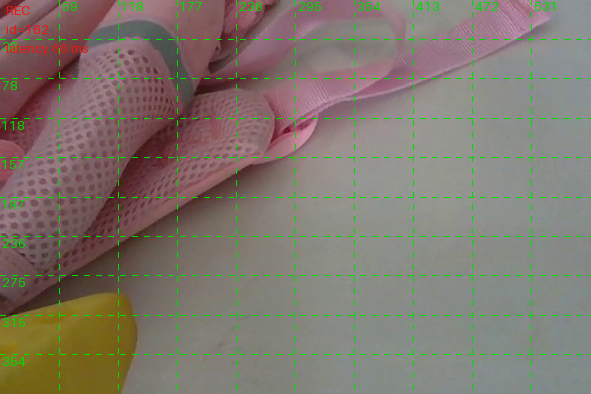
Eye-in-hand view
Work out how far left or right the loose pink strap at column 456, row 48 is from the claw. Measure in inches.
Right: 1.7 in
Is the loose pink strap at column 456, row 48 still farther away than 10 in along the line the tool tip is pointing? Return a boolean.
False
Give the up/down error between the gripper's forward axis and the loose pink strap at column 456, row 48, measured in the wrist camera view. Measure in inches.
Up: 0.7 in
